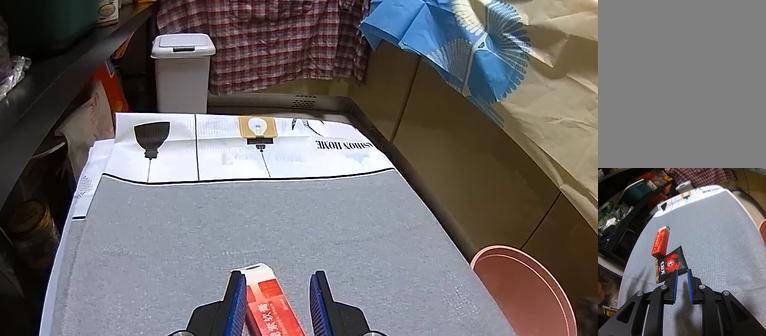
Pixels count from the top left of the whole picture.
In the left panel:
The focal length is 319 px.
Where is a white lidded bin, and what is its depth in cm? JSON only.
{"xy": [182, 71], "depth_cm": 87.3}
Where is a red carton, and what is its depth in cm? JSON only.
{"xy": [279, 324], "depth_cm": 24.4}
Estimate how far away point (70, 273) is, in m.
0.24
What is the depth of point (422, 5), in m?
0.72
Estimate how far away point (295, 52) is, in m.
1.12
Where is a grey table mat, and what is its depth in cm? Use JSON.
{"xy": [228, 225], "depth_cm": 35.3}
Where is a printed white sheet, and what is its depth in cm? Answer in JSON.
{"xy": [249, 149], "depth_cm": 47.0}
